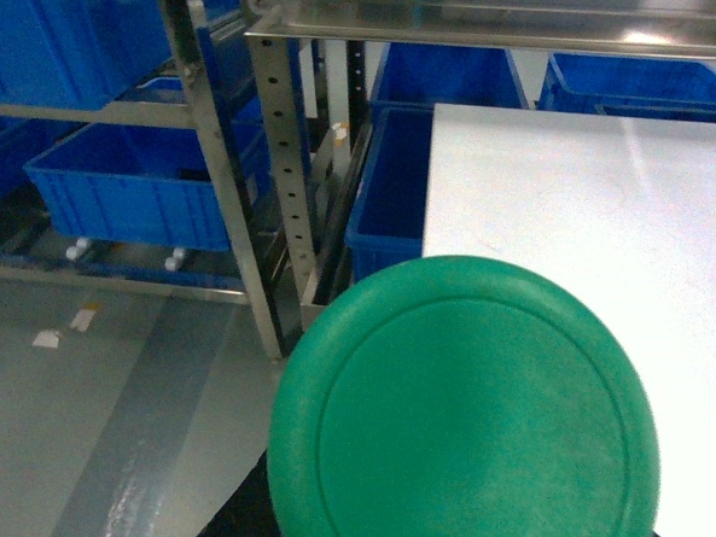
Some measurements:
viewer distance to pixel (155, 220): 101.8 cm
viewer distance to the white counter located at (583, 205): 43.8 cm
viewer distance to pixel (459, 249): 40.2 cm
viewer distance to pixel (269, 133): 72.7 cm
viewer distance to pixel (553, 270): 38.9 cm
